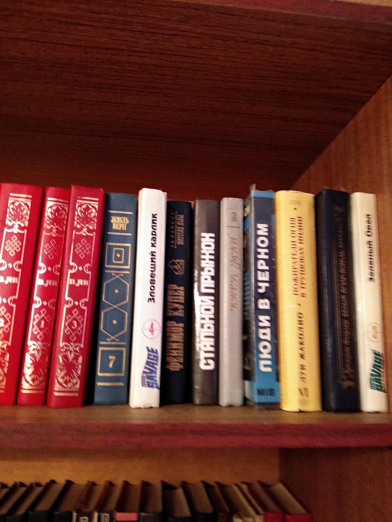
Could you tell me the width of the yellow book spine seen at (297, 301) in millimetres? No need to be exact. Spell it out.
Thirty-six millimetres.

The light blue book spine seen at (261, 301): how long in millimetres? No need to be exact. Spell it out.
Two hundred three millimetres.

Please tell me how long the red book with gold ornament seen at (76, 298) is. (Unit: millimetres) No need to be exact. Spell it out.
Two hundred one millimetres.

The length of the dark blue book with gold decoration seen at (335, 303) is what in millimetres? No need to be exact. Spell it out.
Two hundred eleven millimetres.

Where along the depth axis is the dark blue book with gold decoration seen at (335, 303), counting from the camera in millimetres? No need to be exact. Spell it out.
Four hundred forty-six millimetres.

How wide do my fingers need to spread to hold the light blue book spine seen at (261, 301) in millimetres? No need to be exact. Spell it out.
Thirty millimetres.

